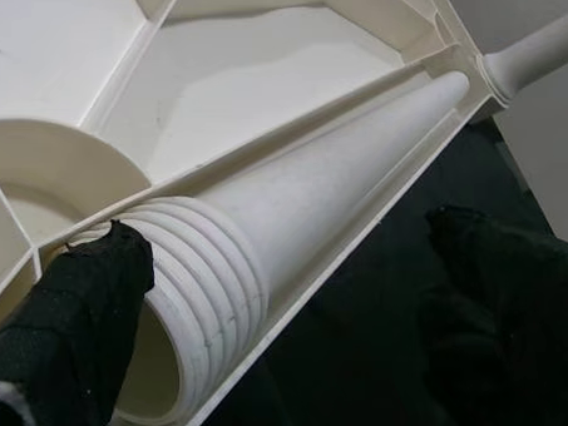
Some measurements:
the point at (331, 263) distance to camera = 15 cm
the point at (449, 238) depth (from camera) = 10 cm
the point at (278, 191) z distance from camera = 13 cm
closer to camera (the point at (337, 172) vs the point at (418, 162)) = the point at (337, 172)
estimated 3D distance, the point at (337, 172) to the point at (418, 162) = 6 cm
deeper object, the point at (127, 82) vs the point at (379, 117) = the point at (379, 117)
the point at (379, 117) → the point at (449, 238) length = 10 cm
